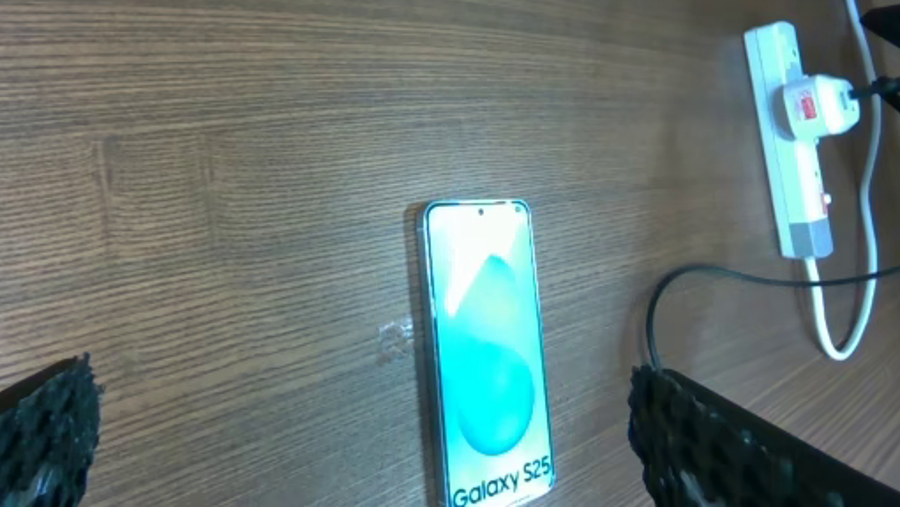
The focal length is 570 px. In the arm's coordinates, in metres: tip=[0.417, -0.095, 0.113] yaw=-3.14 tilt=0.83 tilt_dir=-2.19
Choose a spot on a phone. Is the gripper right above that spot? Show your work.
Phone: at (477, 244)
Going straight down, the gripper lands at: (175, 340)
Gap right in the picture ≈ 0.137 m
Gap up in the picture ≈ 0.043 m
Picture right, in the arm's axes = (cos(yaw), sin(yaw)) = (cos(-3.14), sin(-3.14)) = (-1.000, -0.002)
Picture up, in the arm's axes = (-sin(yaw), cos(yaw)) = (0.002, -1.000)
Move = gap right * picture right + gap up * picture up = 0.137 * (-1.000, -0.002) + 0.043 * (0.002, -1.000) = (-0.137, -0.043) m
Goal = tip + move = (0.417, -0.095) + (-0.137, -0.043) = (0.280, -0.138) m
Distance to move = sqrt((-0.137)^2 + (-0.043)^2) = 0.144 m
Lined up (within 0.02 m)? 0.144 >= 0.02, so no
